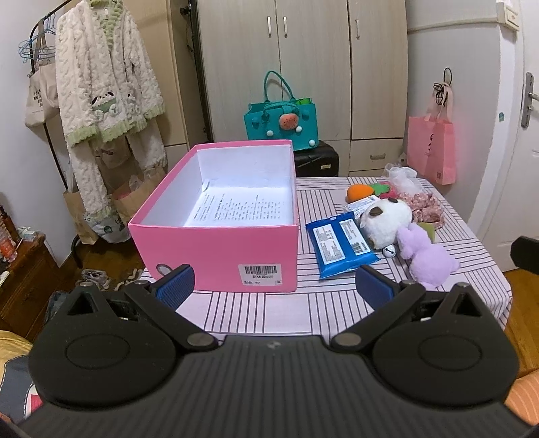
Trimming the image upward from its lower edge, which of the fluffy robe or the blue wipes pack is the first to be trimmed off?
the blue wipes pack
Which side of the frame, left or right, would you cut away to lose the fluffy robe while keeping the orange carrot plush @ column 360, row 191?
left
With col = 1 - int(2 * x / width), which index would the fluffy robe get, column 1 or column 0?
column 1
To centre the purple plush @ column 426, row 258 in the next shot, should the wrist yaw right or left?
right
